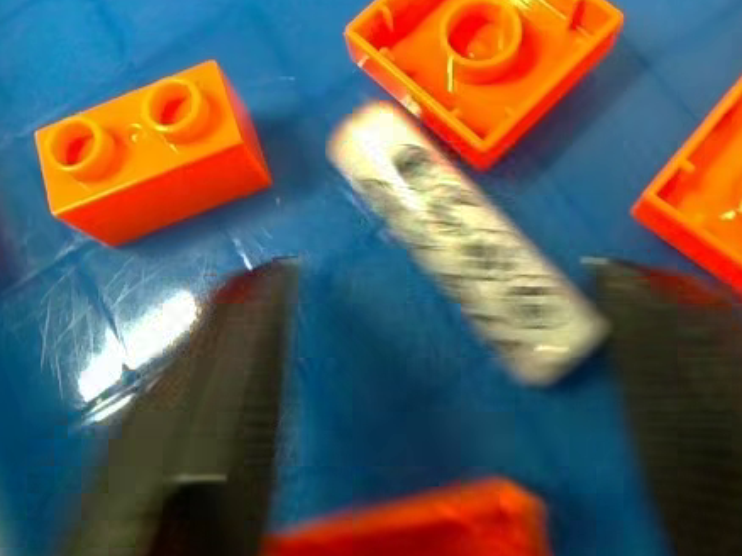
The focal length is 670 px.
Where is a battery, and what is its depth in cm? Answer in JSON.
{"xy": [466, 239], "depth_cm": 10.1}
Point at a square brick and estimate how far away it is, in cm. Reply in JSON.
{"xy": [483, 31], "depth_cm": 11.9}
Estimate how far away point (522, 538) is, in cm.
8.7
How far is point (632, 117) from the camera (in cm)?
11.6
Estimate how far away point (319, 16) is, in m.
0.132
